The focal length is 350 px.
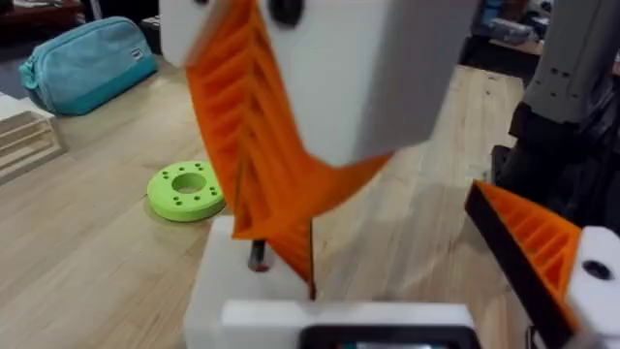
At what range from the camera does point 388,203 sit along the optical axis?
17.24 inches

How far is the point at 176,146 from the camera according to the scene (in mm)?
486

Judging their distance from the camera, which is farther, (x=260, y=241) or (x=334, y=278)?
(x=334, y=278)

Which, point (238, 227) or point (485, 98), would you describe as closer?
point (238, 227)

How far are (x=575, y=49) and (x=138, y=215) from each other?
46.7 cm

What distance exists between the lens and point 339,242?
0.377m

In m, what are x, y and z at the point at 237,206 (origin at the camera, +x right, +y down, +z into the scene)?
(-0.025, 0.010, 0.129)

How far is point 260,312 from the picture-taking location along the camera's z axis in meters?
0.087

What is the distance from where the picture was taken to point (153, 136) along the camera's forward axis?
0.502 meters

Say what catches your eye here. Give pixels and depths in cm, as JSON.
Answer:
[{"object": "teal pouch", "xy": [87, 63], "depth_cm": 53.1}, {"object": "holder", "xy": [242, 281], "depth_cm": 14.5}]

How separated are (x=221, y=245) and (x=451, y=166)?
0.438 m

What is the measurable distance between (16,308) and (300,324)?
1.045 feet

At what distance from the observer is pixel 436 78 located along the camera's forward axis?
0.079 m

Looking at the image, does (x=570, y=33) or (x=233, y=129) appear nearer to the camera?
(x=233, y=129)

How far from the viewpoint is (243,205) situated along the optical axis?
0.126m

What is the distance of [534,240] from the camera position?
0.128 meters

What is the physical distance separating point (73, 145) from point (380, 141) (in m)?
0.507

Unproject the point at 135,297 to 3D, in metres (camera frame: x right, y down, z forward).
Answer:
(-0.149, 0.103, 0.306)
